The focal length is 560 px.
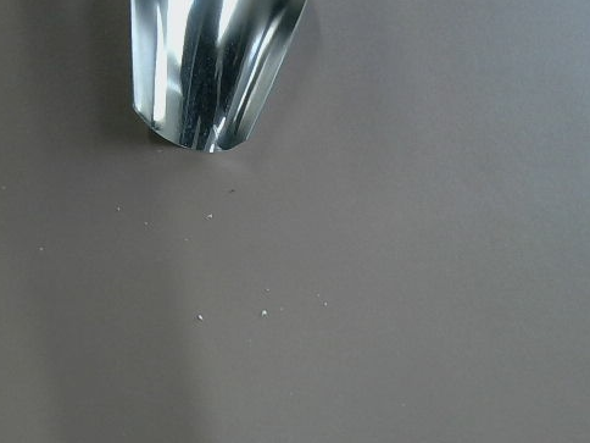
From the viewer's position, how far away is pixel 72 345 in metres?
0.340

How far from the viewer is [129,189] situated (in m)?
0.338

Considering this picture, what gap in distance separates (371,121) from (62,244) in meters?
0.201

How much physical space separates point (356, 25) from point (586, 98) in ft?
0.469

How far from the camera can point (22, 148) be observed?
1.098 ft

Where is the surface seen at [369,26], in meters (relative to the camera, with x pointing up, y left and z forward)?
(0.115, -0.044, 0.340)

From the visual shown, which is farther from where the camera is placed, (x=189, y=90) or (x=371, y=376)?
(x=371, y=376)

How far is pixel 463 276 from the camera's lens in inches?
13.64

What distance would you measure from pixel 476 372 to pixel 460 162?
0.128m

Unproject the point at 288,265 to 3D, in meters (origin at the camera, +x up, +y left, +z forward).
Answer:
(-0.027, 0.004, 0.343)

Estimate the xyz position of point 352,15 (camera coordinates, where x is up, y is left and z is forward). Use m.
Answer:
(0.122, -0.034, 0.339)

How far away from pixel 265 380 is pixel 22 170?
196 millimetres

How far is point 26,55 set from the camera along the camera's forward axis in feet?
1.092

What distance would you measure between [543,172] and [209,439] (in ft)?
0.852

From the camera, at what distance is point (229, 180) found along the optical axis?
1.115 ft

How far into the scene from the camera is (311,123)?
1.117ft

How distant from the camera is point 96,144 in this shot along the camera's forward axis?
33.6 cm

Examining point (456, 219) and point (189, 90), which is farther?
point (456, 219)

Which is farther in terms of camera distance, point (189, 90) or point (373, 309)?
point (373, 309)

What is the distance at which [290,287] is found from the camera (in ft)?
1.126

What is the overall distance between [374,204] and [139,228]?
0.471ft
